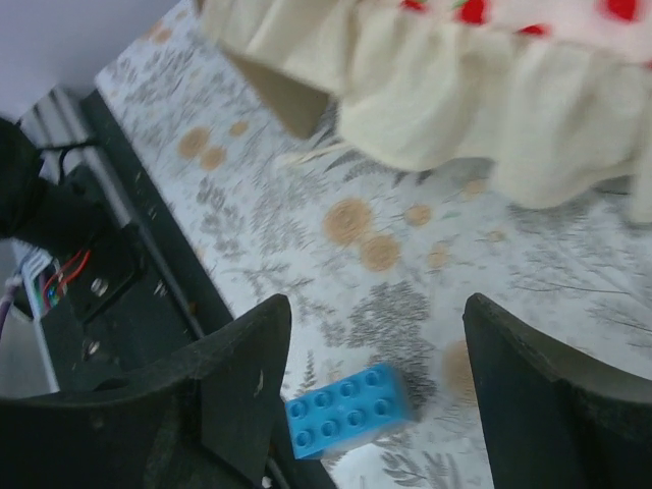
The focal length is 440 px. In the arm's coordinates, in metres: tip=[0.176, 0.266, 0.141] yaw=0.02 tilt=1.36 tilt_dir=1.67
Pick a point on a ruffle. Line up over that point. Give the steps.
Ruffle: at (451, 91)
Spot straight below the gripper: (457, 377)
Gap right in the image ≈ 0.028 m
Gap up in the image ≈ 0.121 m
Image right, in the arm's axes = (cos(yaw), sin(yaw)) = (cos(0.02), sin(0.02)) = (1.000, 0.020)
Image up, in the arm's axes = (-sin(yaw), cos(yaw)) = (-0.020, 1.000)
Move = gap right × image right + gap up × image up = 0.028 × (1.000, 0.020) + 0.121 × (-0.020, 1.000) = (0.026, 0.122) m
Target = tip + move = (0.176, 0.266) + (0.026, 0.122) = (0.202, 0.388) m
Distance to move = √(0.026² + 0.122²) = 0.125 m
Lined up to begin with (within 0.02 m)? 0.125 ≥ 0.02, so no
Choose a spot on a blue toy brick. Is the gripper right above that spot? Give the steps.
Blue toy brick: at (346, 413)
Spot straight below the gripper: (457, 377)
Gap right in the image ≈ -0.053 m
Gap up in the image ≈ -0.022 m
Image right, in the arm's axes = (cos(yaw), sin(yaw)) = (cos(0.02), sin(0.02)) = (1.000, 0.020)
Image up, in the arm's axes = (-sin(yaw), cos(yaw)) = (-0.020, 1.000)
Move = gap right × image right + gap up × image up = -0.053 × (1.000, 0.020) + (-0.022) × (-0.020, 1.000) = (-0.053, -0.023) m
Target = tip + move = (0.176, 0.266) + (-0.053, -0.023) = (0.123, 0.243) m
Distance to move = √((-0.053)² + (-0.023)²) = 0.058 m
Lined up (within 0.02 m)? 0.058 ≥ 0.02, so no
